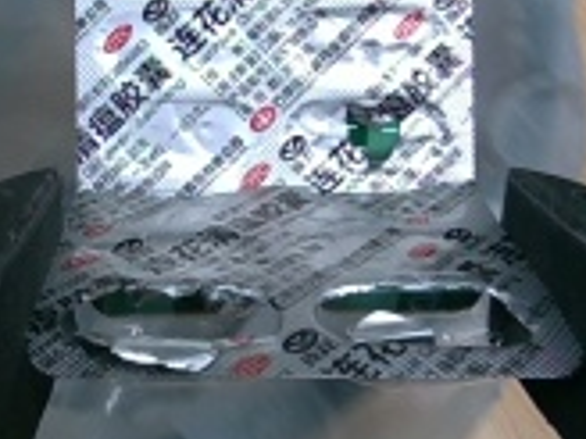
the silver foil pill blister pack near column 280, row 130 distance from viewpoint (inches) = 3.7
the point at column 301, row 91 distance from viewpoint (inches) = 3.7
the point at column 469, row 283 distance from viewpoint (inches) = 3.2
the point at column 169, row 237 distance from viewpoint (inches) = 3.3
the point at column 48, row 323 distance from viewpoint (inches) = 3.0
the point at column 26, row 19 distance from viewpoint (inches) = 12.2
